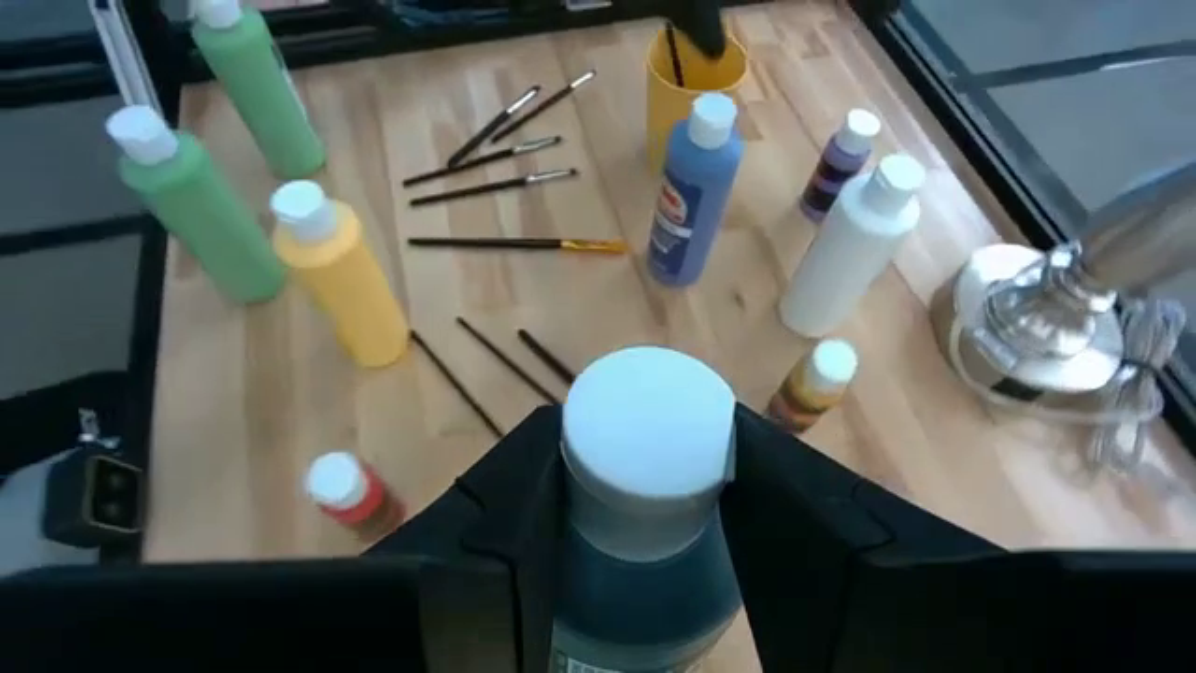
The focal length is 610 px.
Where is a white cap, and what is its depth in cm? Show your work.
Pixel: (649, 404)
Edges: (648, 346), (648, 559)
Size in pixels = 559 - 346 = 213 px
Actual size ~ 3.2 cm
Distance = focal length * actual size / size in pixels = 610 * 3.2 / 213 = 9.2 cm
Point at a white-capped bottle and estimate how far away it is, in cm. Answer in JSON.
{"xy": [873, 215], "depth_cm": 36.4}
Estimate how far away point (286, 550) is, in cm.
39.0
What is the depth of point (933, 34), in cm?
203.5
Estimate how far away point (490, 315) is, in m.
0.481
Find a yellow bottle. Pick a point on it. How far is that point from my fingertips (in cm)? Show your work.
Where the fingertips would meet: pixel (654, 436), depth ~ 10.9 cm
Yellow bottle: pixel (322, 249), depth ~ 34.0 cm
Ahead = object depth - fingertip depth = 34.0 - 10.9 = 23.1 cm
Right of the fingertips ~ -16.3 cm
Down from the fingertips ~ -6.5 cm
Total distance = sqrt(ahead**2 + right**2 + down**2) = sqrt(23.1**2 + (-16.3)**2 + (-6.5)**2) = 29.0 cm
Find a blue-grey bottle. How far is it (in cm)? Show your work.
Pixel: (703, 156)
Edges: (662, 183), (728, 196)
Size in pixels = sqrt((728 - 662)**2 + (196 - 183)**2) = 67 px
Actual size ~ 4.5 cm
Distance = focal length * actual size / size in pixels = 610 * 4.5 / 67 = 41.0 cm
